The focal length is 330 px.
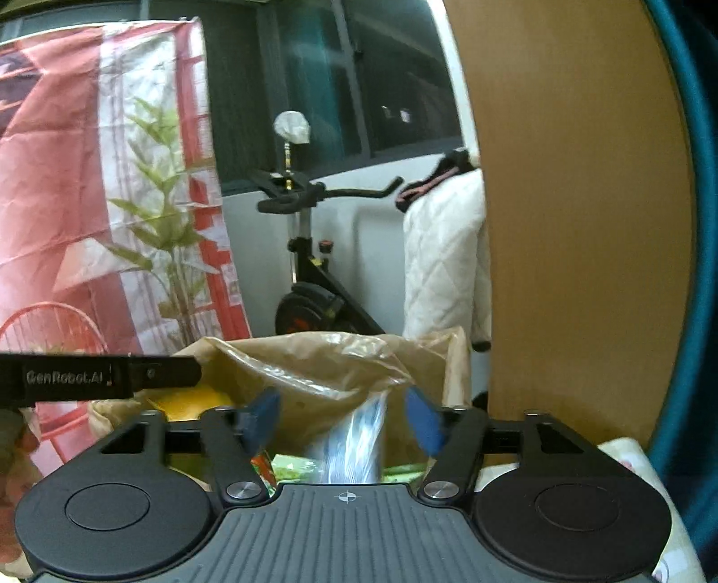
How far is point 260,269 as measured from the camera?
147.0 centimetres

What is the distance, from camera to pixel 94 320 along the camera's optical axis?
0.789 m

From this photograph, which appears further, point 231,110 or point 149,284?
point 231,110

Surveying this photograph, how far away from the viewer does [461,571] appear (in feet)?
0.117

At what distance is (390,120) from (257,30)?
3.707 feet

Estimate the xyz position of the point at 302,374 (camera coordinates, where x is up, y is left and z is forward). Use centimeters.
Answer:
(-6.7, 4.2, 34.2)

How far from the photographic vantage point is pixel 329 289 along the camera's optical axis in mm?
1264

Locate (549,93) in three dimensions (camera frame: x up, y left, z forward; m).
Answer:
(0.289, -0.275, 0.313)

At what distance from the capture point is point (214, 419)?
0.290 feet

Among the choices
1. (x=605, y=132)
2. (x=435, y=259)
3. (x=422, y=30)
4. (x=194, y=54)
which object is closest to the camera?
(x=605, y=132)

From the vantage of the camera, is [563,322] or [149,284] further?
[149,284]

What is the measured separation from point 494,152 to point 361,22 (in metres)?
1.472

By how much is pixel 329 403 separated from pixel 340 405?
0.012 m

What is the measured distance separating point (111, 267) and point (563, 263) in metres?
1.083

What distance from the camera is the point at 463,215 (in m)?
0.611

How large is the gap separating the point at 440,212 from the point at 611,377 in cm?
45.5

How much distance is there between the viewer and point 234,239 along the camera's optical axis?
148.0 cm

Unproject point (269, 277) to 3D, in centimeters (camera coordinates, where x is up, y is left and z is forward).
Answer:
(14.4, 32.9, 146.2)

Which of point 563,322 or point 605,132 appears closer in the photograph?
point 605,132

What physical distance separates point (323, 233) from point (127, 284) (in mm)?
833

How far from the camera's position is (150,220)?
0.890 meters

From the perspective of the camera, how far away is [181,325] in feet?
3.298

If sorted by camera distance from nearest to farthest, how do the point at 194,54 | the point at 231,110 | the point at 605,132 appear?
the point at 605,132 < the point at 194,54 < the point at 231,110
